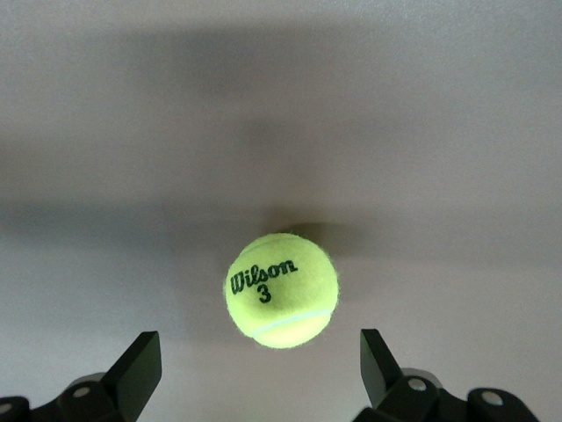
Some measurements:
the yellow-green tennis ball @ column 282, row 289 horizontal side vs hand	right
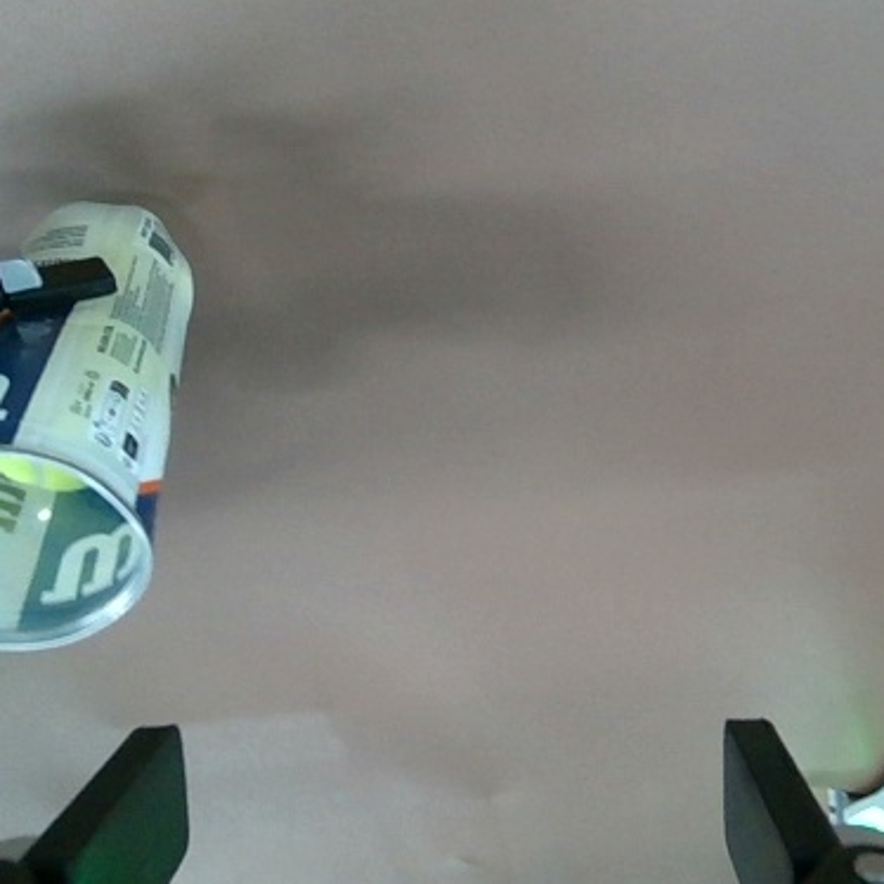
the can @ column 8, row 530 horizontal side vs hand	left
